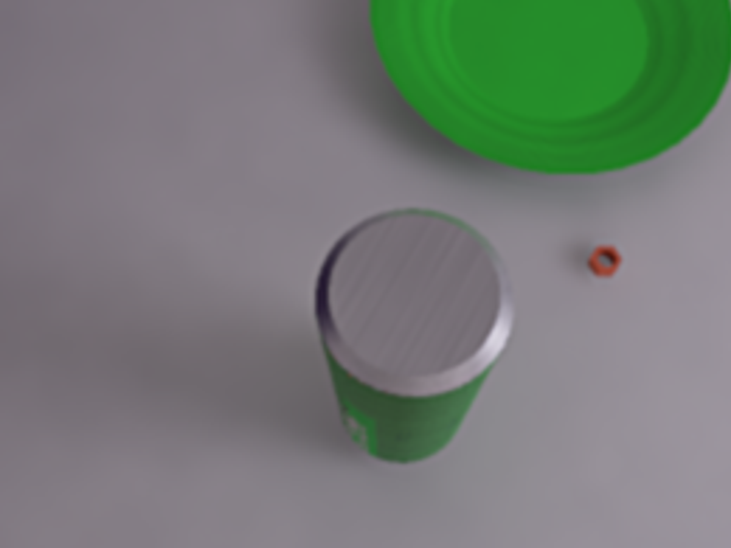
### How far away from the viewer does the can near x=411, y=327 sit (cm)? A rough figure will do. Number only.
19

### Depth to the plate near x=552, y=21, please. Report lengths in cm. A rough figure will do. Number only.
39

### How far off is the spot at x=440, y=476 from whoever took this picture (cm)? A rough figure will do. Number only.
31

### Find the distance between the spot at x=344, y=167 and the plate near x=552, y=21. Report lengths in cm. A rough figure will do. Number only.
13

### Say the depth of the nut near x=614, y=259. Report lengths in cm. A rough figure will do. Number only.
34

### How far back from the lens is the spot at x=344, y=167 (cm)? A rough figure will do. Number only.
36

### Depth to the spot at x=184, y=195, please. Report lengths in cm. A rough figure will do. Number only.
36

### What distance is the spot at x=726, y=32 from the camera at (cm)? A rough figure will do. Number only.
37

